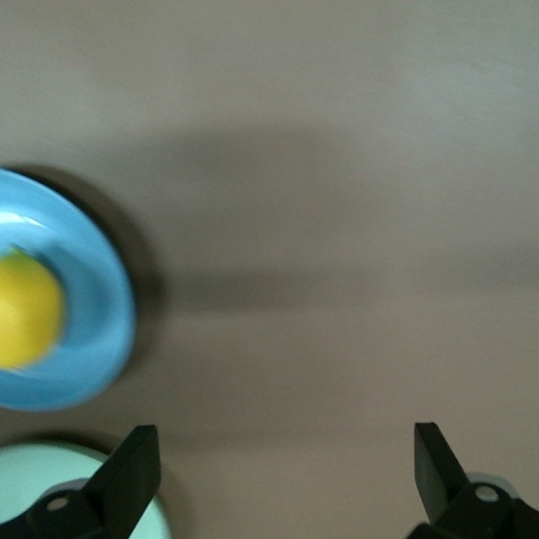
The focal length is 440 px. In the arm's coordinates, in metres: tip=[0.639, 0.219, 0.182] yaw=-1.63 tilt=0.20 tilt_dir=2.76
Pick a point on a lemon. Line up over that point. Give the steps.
Lemon: at (11, 303)
Going straight down, the gripper lands at: (315, 278)
Offset right in the picture ≈ -0.210 m
Offset up in the picture ≈ -0.004 m
Picture right, in the arm's axes = (cos(yaw), sin(yaw)) = (cos(-1.63), sin(-1.63)) = (-0.059, -0.998)
Picture up, in the arm's axes = (-sin(yaw), cos(yaw)) = (0.998, -0.059)
Move = offset right × picture right + offset up × picture up = -0.210 × (-0.059, -0.998) + (-0.004) × (0.998, -0.059) = (0.008, 0.210) m
Goal = tip + move = (0.639, 0.219) + (0.008, 0.210) = (0.647, 0.429) m
Distance to move = √(0.008² + 0.210²) = 0.210 m
Already lined up (within 0.02 m)? 0.210 ≥ 0.02, so no
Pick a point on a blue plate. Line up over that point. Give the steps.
Blue plate: at (6, 210)
Going straight down, the gripper lands at: (315, 278)
Offset right in the picture ≈ -0.232 m
Offset up in the picture ≈ 0.054 m
Picture right, in the arm's axes = (cos(yaw), sin(yaw)) = (cos(-1.63), sin(-1.63)) = (-0.059, -0.998)
Picture up, in the arm's axes = (-sin(yaw), cos(yaw)) = (0.998, -0.059)
Move = offset right × picture right + offset up × picture up = -0.232 × (-0.059, -0.998) + 0.054 × (0.998, -0.059) = (0.068, 0.228) m
Goal = tip + move = (0.639, 0.219) + (0.068, 0.228) = (0.707, 0.447) m
Distance to move = √(0.068² + 0.228²) = 0.238 m
Already lined up (within 0.02 m)? 0.238 ≥ 0.02, so no
